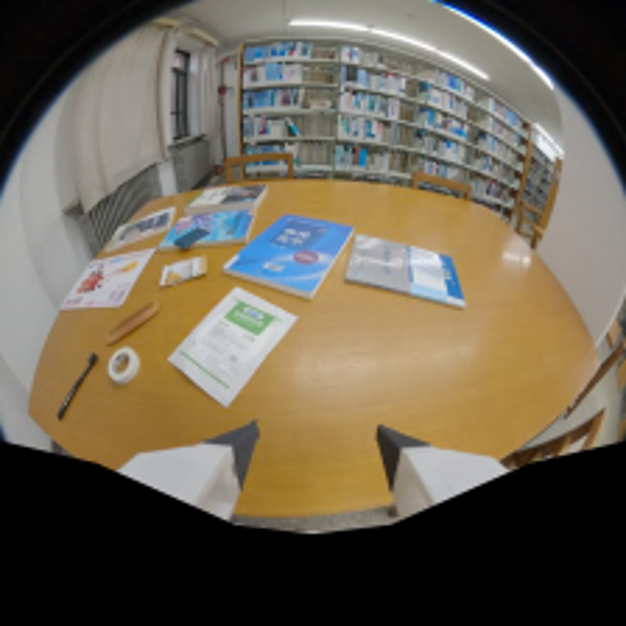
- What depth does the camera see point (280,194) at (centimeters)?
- 75.8 cm
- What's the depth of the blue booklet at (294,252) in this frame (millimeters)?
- 482 mm
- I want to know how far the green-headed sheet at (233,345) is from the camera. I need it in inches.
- 12.9 in
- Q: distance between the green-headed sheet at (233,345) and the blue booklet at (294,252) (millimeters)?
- 240 mm
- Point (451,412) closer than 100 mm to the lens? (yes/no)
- no
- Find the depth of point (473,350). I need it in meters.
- 0.328 m
